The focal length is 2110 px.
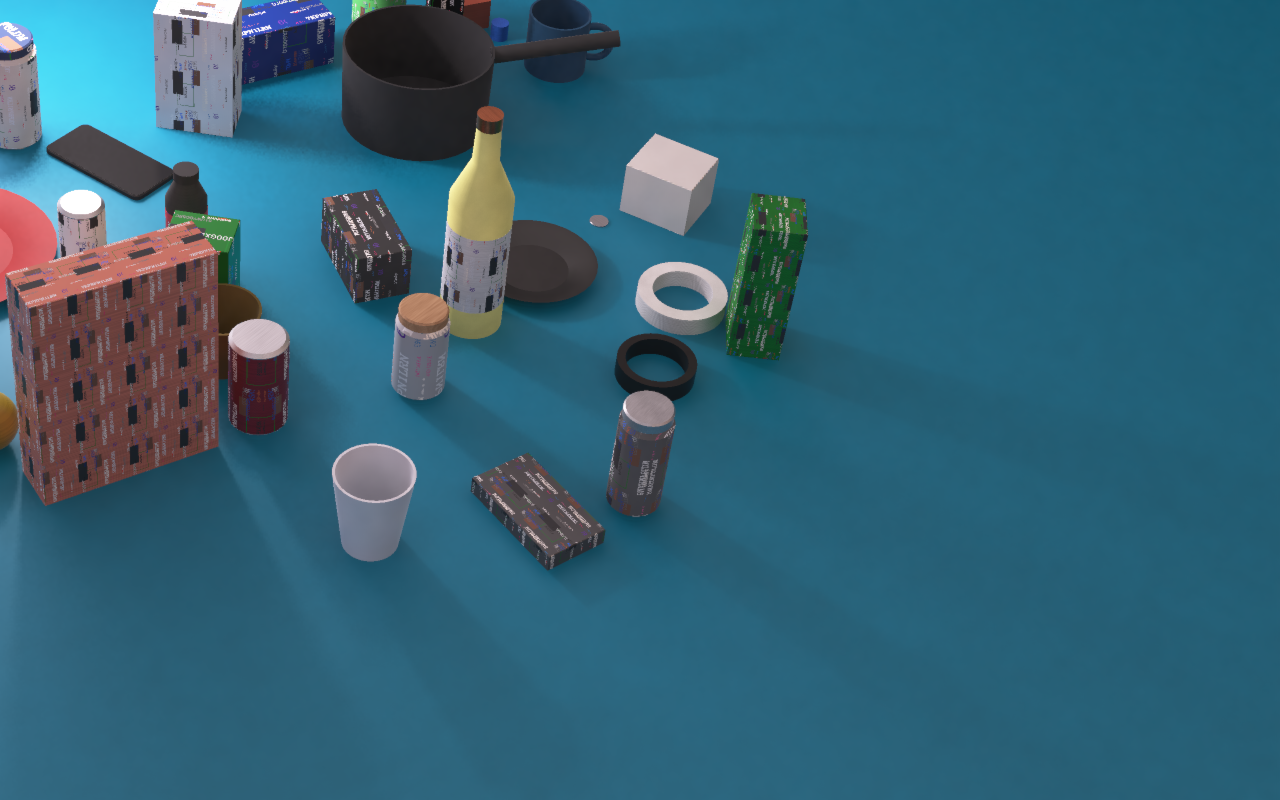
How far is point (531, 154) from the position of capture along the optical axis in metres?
2.816

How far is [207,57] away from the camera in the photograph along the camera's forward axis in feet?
8.772

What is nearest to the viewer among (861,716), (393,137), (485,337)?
(861,716)

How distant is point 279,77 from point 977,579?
1.200 meters

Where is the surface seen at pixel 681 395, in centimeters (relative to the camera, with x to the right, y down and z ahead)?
(4.9, -0.5, 249.4)

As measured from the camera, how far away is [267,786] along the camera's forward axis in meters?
2.010

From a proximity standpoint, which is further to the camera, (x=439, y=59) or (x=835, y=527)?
(x=439, y=59)

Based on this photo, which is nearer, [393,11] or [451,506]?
[451,506]

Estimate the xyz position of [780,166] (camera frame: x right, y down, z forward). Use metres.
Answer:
(0.192, -0.318, 2.871)

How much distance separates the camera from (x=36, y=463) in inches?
87.02

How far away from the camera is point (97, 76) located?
2.816 meters

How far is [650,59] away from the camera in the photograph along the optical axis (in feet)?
9.920

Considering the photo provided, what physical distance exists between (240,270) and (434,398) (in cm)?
31.7

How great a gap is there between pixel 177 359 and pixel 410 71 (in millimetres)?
819

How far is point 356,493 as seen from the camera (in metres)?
2.252

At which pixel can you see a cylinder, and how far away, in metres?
(499, 29), 2.991 metres

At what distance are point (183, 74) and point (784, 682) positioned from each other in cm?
113.8

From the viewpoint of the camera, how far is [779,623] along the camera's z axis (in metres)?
2.252
